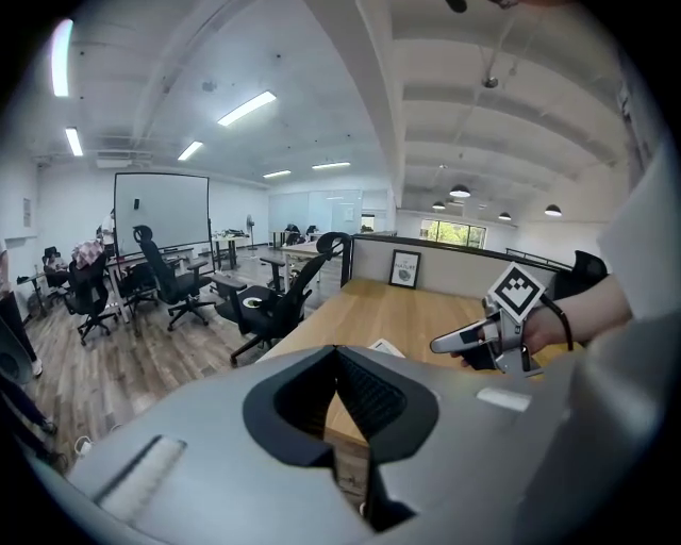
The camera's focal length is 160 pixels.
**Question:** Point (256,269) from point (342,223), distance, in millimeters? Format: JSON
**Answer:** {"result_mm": 3402}

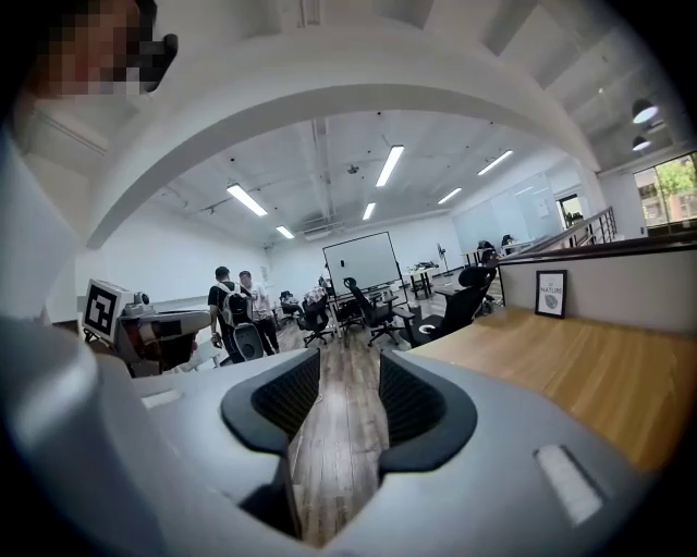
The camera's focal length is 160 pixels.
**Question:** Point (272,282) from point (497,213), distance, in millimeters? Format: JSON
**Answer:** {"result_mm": 8178}

